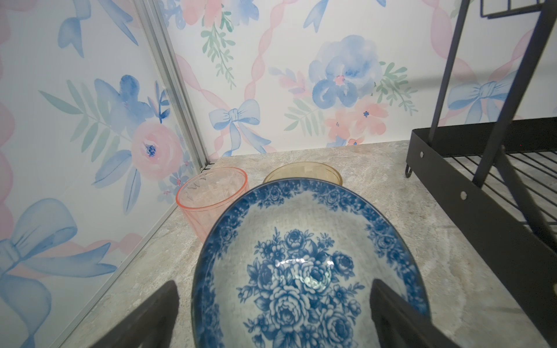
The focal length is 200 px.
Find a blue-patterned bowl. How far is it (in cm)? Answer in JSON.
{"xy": [300, 245], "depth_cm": 13.9}
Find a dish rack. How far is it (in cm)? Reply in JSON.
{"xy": [484, 167], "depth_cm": 17.7}
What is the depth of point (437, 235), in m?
0.231
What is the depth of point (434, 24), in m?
0.379
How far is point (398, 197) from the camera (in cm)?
29.4
